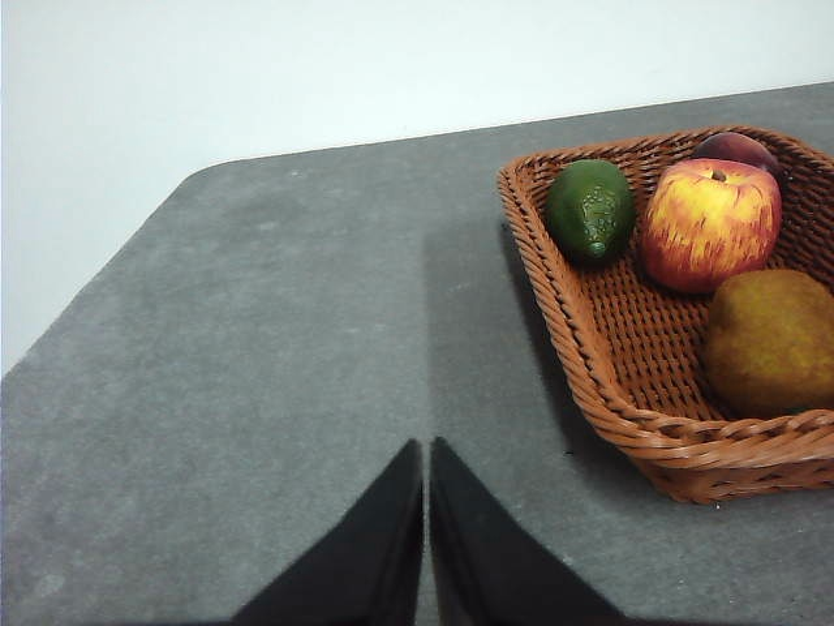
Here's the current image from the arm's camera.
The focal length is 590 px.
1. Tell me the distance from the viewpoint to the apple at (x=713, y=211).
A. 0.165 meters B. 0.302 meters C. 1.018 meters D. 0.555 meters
B
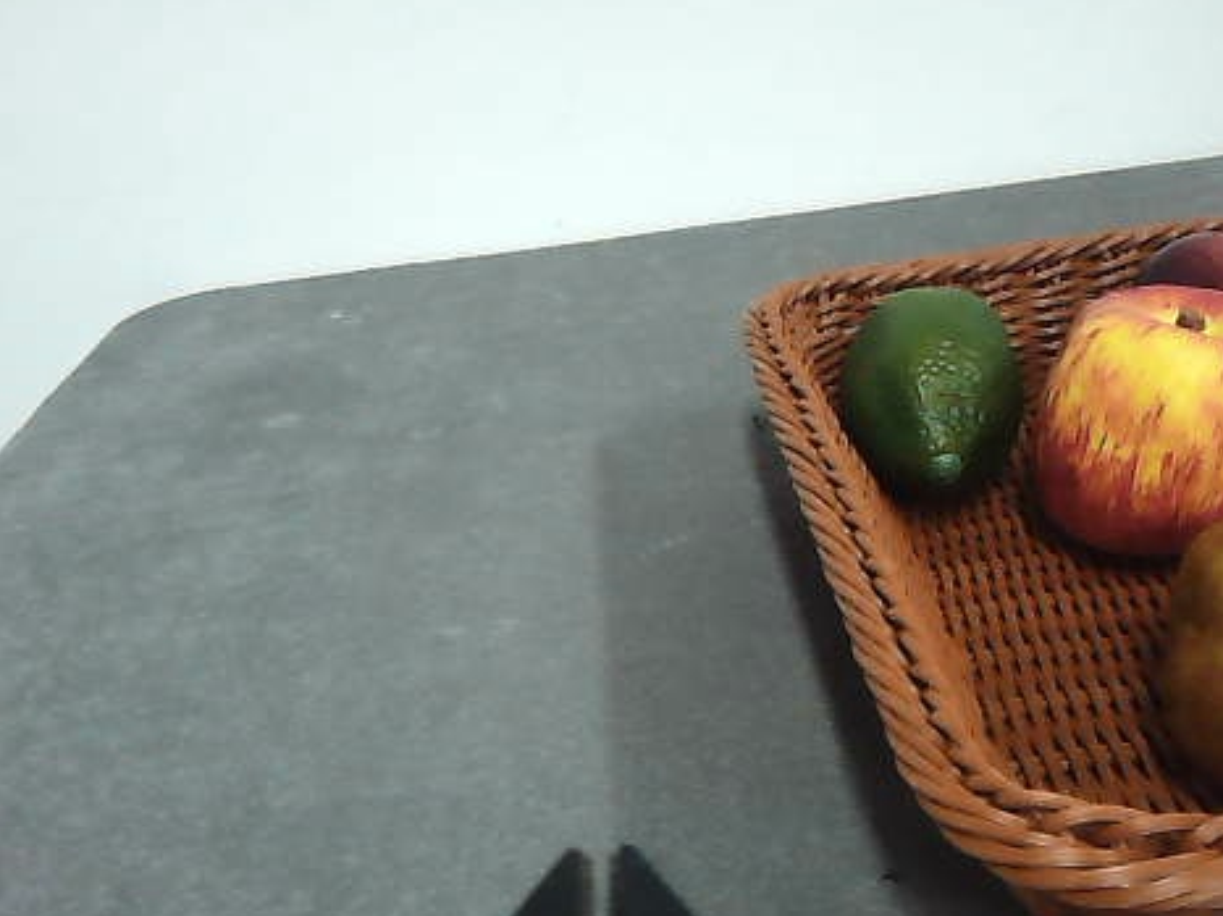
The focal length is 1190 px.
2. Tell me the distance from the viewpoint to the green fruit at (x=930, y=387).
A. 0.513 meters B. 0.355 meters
B
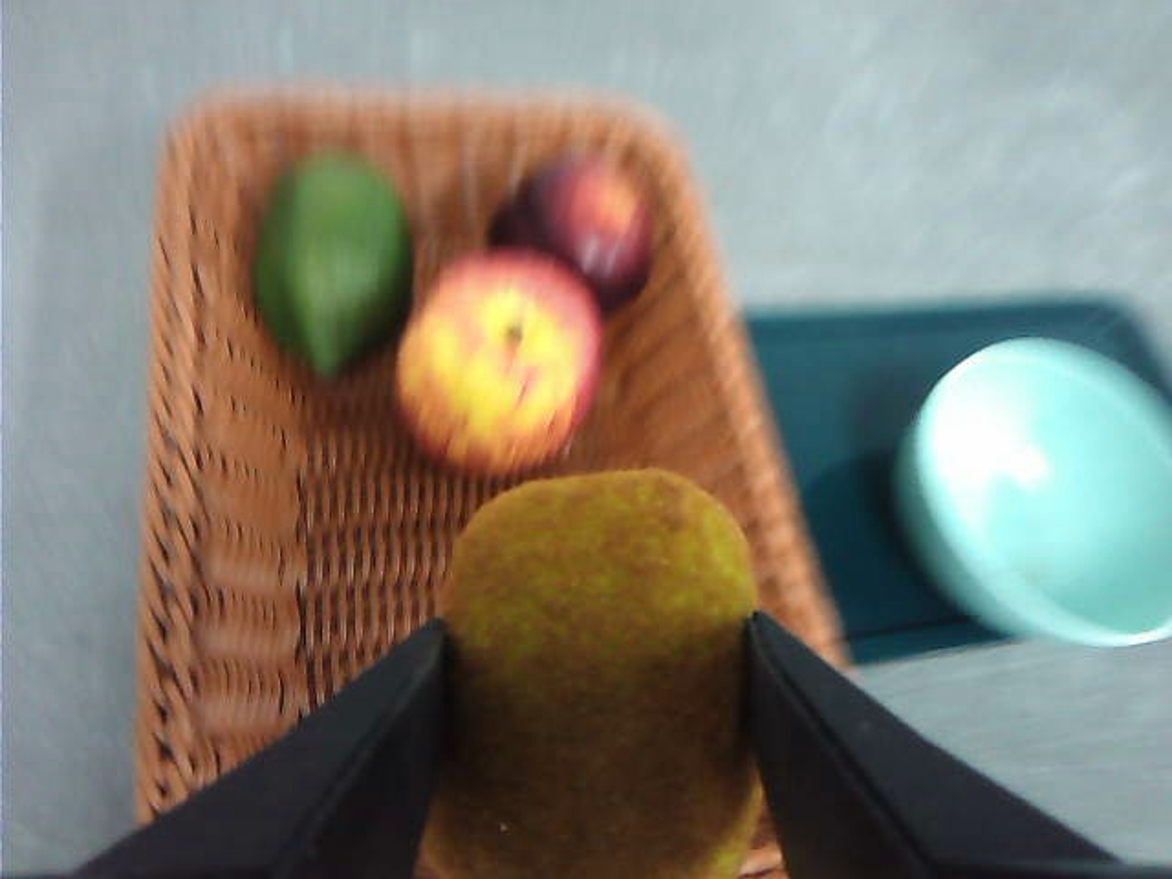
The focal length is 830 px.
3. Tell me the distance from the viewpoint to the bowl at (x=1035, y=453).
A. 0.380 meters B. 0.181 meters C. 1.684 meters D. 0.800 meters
A
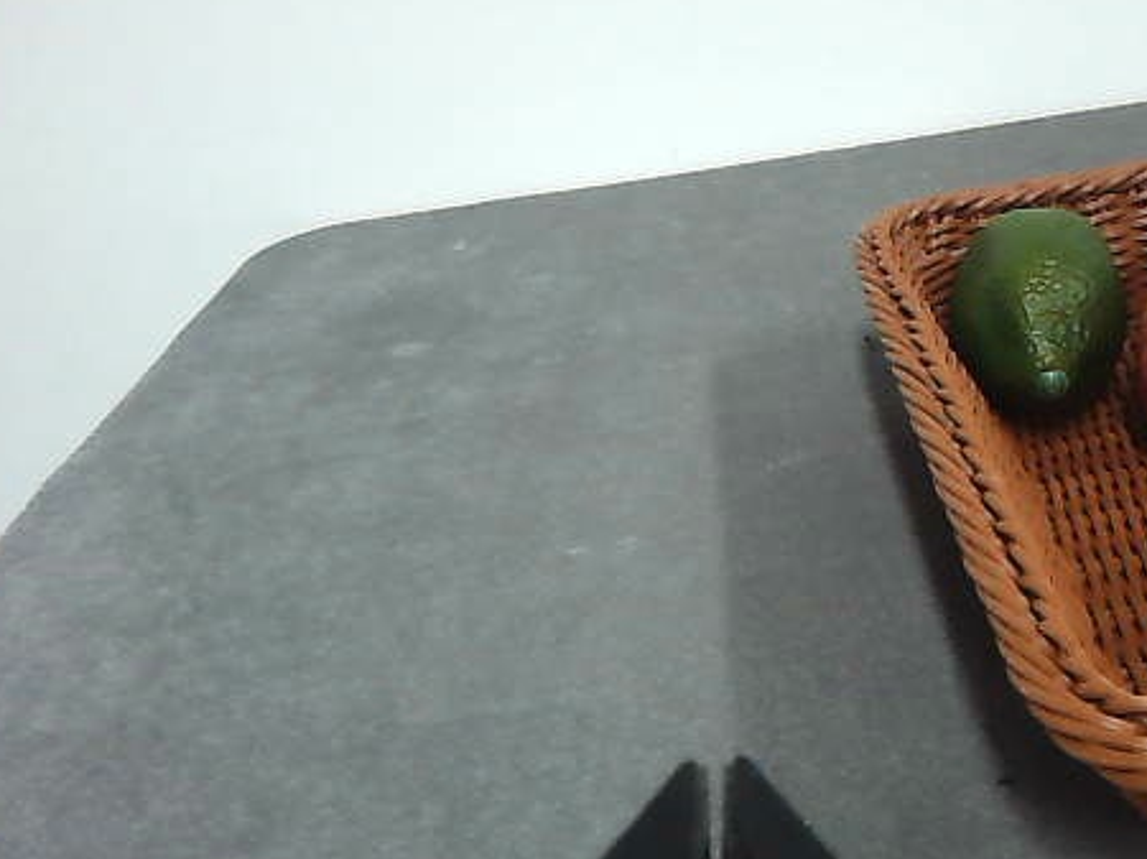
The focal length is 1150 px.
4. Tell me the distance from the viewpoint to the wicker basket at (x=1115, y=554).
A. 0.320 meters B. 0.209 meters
A
